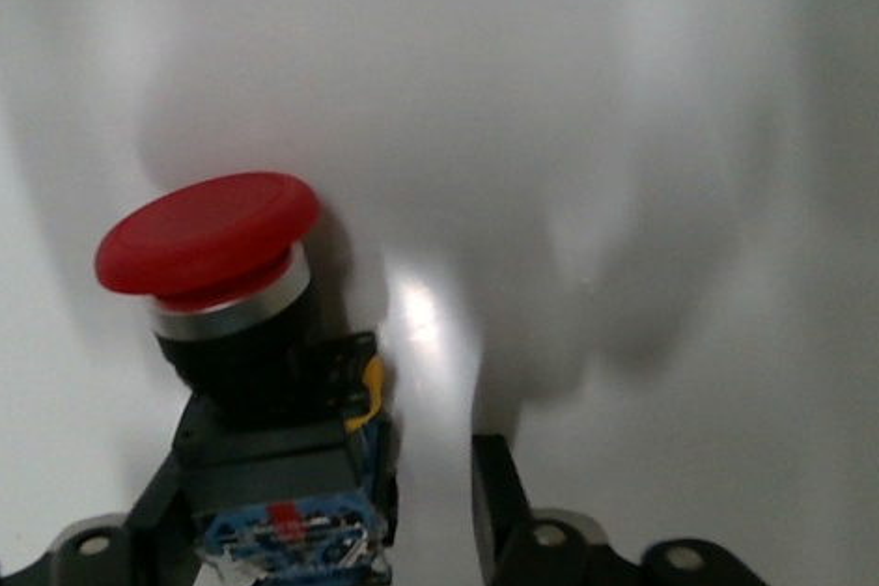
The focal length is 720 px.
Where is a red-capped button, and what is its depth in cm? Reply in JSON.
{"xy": [211, 236], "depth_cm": 11.4}
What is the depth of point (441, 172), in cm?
13.8
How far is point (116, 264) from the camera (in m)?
0.114
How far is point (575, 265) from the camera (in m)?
0.143
